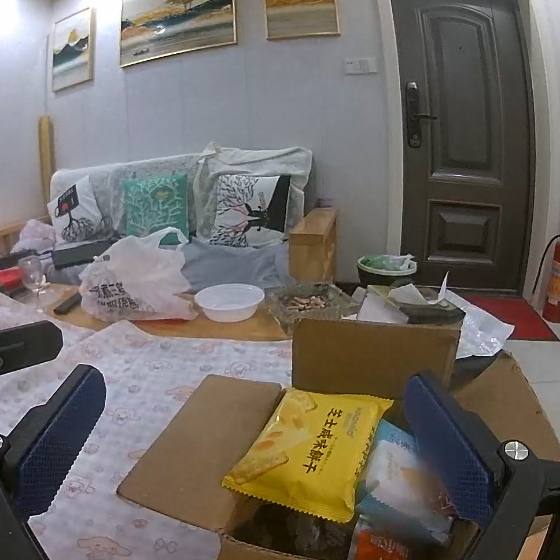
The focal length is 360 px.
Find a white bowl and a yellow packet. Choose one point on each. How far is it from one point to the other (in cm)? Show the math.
White bowl: at (234, 302), depth ≈ 70.6 cm
Yellow packet: at (305, 461), depth ≈ 18.4 cm
Gap across the image ≈ 7.8 cm
Depth gap = 70.6 - 18.4 = 52.2 cm
Total distance = sqrt(gap across the image^2 + depth gap^2) = sqrt(7.8^2 + 52.2^2) = 52.8 cm
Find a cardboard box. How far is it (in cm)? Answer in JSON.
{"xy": [340, 367], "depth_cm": 26.2}
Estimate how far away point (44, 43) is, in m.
1.957
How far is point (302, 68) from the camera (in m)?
1.654
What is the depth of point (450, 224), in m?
1.866
